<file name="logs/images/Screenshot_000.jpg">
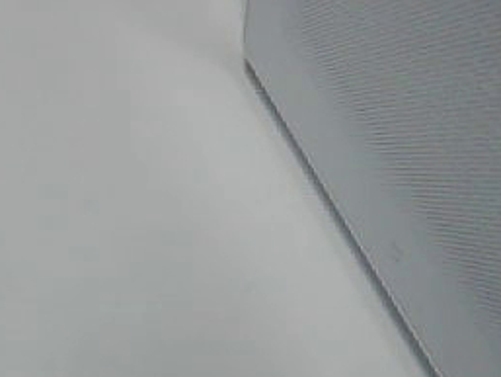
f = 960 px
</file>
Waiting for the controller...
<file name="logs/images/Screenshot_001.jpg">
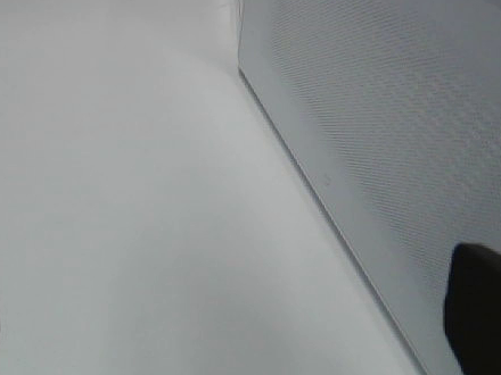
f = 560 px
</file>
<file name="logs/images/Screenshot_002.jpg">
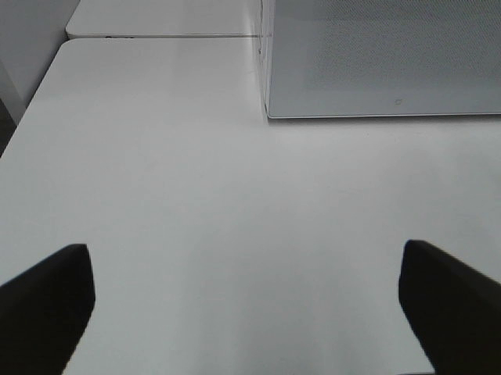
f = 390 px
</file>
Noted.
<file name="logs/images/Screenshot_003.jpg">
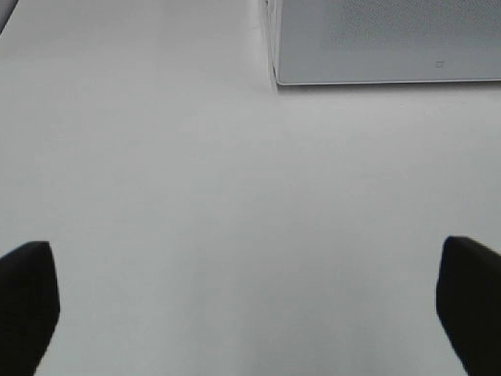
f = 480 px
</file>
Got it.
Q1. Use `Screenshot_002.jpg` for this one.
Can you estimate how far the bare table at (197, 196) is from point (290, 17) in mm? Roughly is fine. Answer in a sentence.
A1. That's roughly 221 millimeters.

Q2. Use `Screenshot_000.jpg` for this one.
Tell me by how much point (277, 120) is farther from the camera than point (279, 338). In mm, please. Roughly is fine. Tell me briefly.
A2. 95 millimeters.

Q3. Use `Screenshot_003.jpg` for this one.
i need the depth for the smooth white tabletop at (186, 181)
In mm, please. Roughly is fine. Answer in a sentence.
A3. That's 448 millimeters.

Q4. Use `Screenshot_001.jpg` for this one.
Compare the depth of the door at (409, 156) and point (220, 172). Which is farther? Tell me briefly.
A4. Point (220, 172), by depth.

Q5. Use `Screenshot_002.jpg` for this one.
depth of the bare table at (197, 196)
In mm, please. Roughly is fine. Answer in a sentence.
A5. It's 446 millimeters away.

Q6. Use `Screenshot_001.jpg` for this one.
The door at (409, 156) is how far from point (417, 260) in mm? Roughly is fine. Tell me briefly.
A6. About 65 millimeters.

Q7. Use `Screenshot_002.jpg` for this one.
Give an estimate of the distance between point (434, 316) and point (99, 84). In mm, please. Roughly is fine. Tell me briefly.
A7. roughly 594 millimeters

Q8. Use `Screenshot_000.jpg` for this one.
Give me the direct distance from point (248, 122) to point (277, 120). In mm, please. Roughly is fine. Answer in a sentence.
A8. It comes to 16 millimeters.

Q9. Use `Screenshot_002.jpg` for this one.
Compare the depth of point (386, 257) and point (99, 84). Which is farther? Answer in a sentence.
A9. Point (99, 84) is more distant.

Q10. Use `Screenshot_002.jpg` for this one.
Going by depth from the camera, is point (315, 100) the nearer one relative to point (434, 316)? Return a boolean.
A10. false

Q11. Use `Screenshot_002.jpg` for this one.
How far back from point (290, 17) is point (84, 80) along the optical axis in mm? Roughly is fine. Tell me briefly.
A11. Roughly 199 millimeters.

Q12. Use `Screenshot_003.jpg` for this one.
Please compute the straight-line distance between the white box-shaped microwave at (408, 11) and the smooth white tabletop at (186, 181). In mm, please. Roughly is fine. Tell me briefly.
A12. roughly 263 millimeters

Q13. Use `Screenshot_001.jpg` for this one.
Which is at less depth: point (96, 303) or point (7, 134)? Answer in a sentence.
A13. Point (96, 303) is nearer the lens.

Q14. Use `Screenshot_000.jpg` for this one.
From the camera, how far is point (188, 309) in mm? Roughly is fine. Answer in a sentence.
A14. I'd say 422 millimeters.

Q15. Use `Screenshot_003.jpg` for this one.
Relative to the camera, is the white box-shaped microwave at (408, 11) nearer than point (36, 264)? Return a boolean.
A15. false

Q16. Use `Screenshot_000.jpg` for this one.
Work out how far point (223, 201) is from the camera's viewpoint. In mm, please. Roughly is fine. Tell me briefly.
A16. Approximately 466 millimeters.

